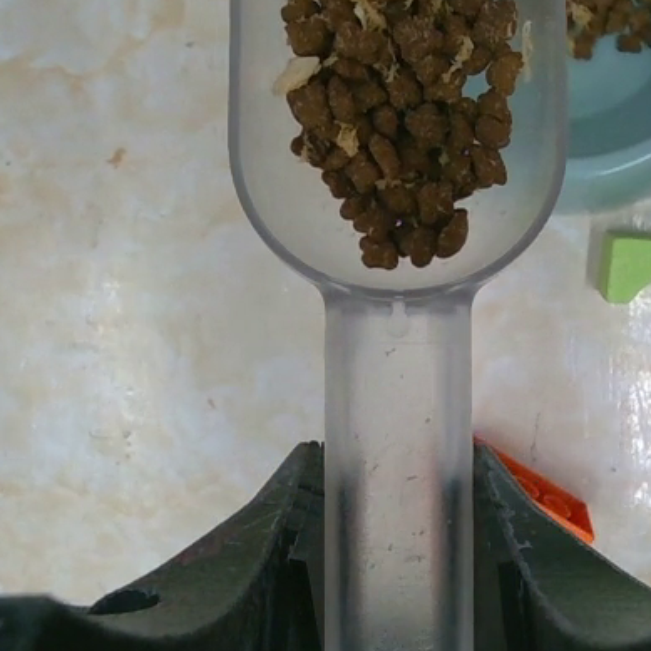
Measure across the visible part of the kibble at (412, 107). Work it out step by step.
Physical size ≈ 3.6 cm
Opposite edges: (290, 107), (509, 107)
Apparent size = 509 - 290 = 219 px
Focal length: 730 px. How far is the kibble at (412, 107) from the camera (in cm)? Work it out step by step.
Depth = focal length × physical size / apparent size = 730 × 3.6 / 219 = 12.0 cm
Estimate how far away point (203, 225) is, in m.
0.311
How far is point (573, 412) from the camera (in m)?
0.314
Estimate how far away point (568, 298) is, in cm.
30.2
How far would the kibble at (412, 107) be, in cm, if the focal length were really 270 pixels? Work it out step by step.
Depth = focal length × physical size / apparent size = 270 × 3.6 / 219 = 4.4 cm
